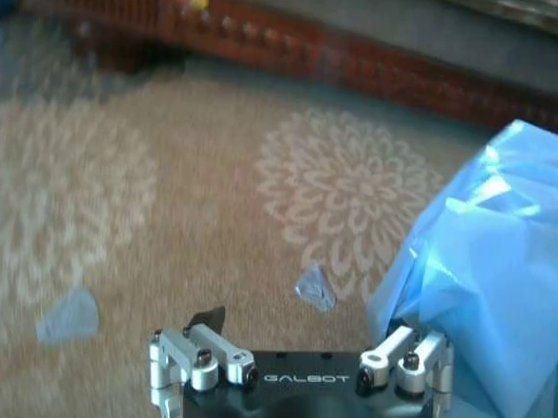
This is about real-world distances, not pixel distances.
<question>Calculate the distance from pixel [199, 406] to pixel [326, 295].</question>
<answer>348 mm</answer>
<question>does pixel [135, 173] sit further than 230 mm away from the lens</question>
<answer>yes</answer>
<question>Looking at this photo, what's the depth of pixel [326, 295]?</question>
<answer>446 mm</answer>
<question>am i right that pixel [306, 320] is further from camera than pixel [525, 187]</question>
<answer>yes</answer>
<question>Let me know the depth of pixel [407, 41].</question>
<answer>630 mm</answer>
